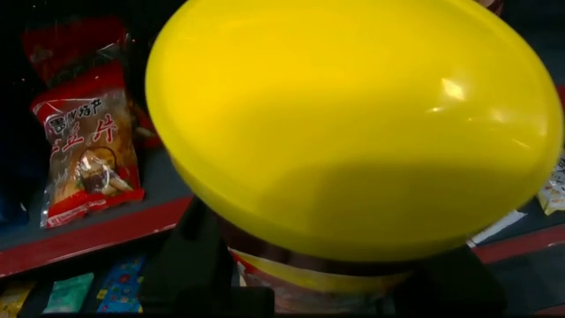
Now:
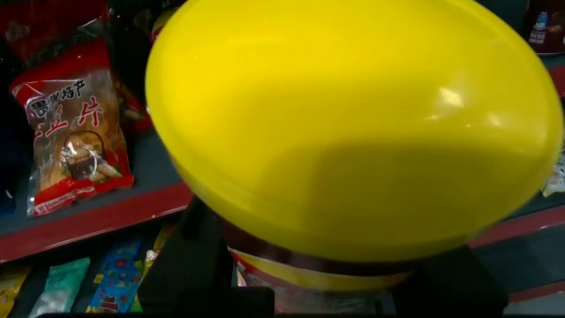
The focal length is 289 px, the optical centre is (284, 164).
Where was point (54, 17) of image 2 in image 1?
[75, 41]
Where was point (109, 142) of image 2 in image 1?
[122, 157]
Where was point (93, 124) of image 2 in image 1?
[107, 141]
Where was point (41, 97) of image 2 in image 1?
[60, 115]
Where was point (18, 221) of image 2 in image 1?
[30, 233]
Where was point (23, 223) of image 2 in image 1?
[35, 234]
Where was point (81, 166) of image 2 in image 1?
[94, 180]
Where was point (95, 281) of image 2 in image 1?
[99, 296]
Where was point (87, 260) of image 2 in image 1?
[91, 275]
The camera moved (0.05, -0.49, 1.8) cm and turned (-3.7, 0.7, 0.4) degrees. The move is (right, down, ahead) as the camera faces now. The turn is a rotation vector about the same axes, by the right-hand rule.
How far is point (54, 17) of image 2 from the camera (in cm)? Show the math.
In image 1: (75, 41)
Lens distortion: small
Corrected for the turn = (75, 41) rotated by (3.7, -0.7, -0.4) degrees = (62, 19)
Parallax in x = 62 - 54 = 8 px, too small to triangulate
Depth ≈ 49.0 cm
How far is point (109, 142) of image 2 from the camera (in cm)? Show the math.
In image 1: (122, 157)
Lens distortion: small
Corrected for the turn = (122, 157) rotated by (3.7, -0.7, -0.4) degrees = (117, 139)
Parallax in x = 117 - 109 = 8 px, too small to triangulate
Depth ≈ 43.6 cm
